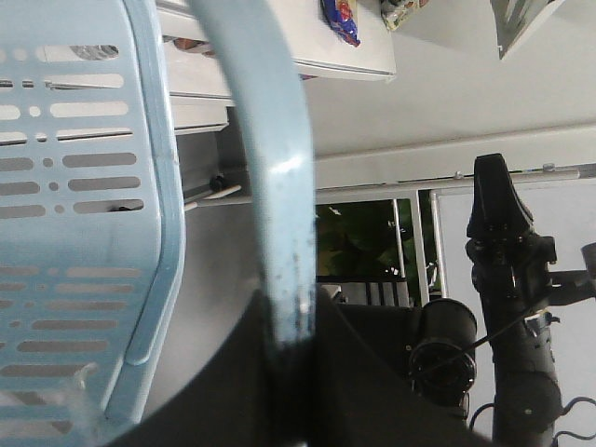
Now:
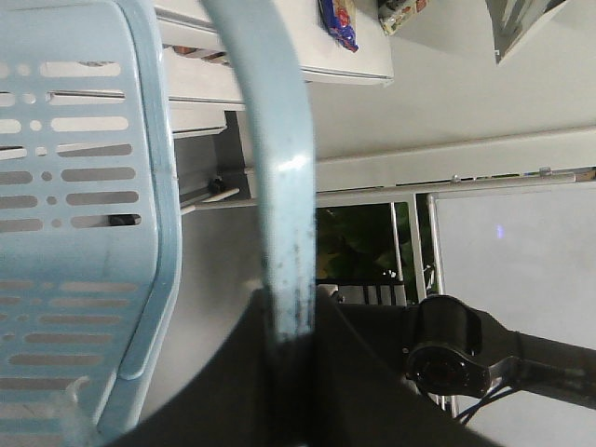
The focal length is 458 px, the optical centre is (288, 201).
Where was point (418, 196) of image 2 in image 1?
[421, 192]
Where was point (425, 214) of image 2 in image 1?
[427, 211]
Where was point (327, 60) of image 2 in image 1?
[329, 55]
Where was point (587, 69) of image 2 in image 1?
[591, 64]
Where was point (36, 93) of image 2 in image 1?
[34, 78]
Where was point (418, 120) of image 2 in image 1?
[421, 116]
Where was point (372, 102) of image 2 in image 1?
[374, 99]
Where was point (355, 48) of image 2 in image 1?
[357, 43]
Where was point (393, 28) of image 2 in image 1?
[395, 23]
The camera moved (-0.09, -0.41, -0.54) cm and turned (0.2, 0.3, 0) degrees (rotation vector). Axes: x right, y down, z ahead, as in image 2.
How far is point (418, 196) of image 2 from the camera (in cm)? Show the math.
Match in image 1: (421, 192)
Lens distortion: small
Without the rotation = (421, 192) rotated by (-0.2, -0.3, 0) degrees = (418, 194)
Disparity in y = 194 - 196 = -2 px, too small to triangulate
Estimated depth ≈ 121.2 cm
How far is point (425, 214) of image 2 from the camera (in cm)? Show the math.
Match in image 1: (427, 211)
Lens distortion: small
Without the rotation = (427, 211) rotated by (-0.2, -0.3, 0) degrees = (424, 213)
Disparity in x = 424 - 425 = -1 px, too small to triangulate
Estimated depth ≈ 122.1 cm
